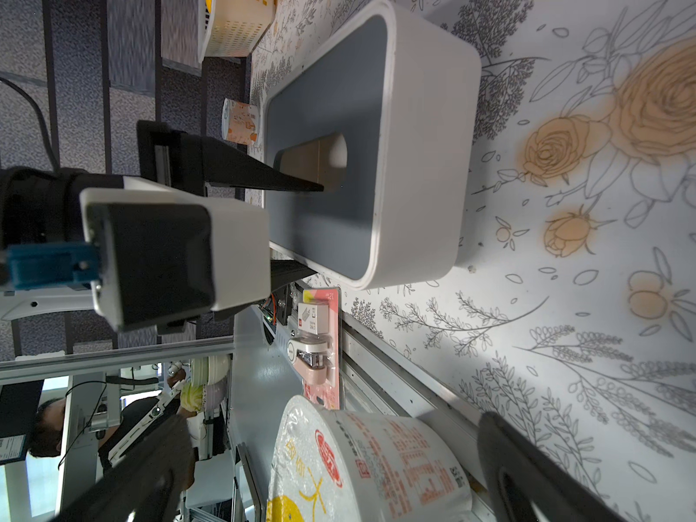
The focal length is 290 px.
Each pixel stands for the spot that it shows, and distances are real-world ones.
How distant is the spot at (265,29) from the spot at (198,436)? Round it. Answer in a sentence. The distance is about 129 cm.
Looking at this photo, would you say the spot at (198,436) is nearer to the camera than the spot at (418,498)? No
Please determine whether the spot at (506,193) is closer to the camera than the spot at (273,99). Yes
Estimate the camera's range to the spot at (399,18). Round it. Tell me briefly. Maybe 12 cm.
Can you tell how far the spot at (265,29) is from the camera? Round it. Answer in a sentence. Its depth is about 53 cm.
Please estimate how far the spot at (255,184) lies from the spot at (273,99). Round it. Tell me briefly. Roughly 11 cm in a straight line.
